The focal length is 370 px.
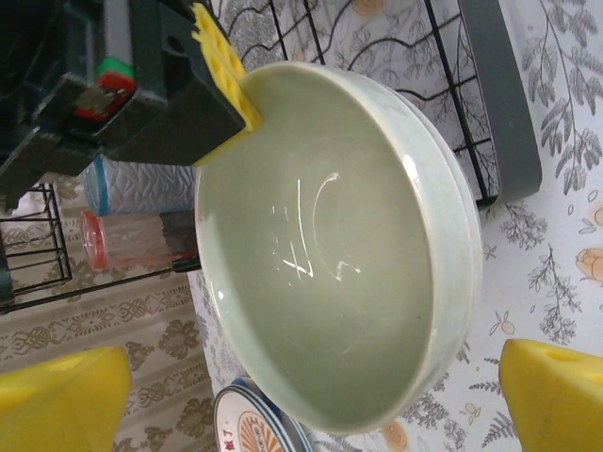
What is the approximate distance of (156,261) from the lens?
39.9 cm

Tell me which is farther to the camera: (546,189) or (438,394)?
(438,394)

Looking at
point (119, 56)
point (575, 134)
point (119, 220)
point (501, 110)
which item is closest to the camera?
point (119, 56)

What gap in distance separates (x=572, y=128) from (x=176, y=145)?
199mm

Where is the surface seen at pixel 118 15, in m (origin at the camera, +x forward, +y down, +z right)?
(0.095, -0.055, -0.049)

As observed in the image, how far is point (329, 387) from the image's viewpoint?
0.180 metres

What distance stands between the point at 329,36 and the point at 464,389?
0.969ft

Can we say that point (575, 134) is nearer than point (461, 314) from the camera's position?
No

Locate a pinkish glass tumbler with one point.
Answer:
(126, 240)

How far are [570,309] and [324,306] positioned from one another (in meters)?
0.140

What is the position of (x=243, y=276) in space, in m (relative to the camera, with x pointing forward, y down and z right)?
(0.218, 0.030, -0.036)

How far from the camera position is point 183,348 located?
2.075ft

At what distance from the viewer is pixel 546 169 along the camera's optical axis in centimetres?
20.4

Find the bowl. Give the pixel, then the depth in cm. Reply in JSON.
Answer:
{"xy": [329, 245], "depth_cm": 20.8}

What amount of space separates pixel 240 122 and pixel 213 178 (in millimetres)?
60

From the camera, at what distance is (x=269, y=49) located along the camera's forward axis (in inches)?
14.14

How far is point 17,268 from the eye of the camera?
501 millimetres

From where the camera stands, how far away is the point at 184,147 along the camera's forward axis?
0.150 meters

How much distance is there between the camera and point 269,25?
1.165 ft
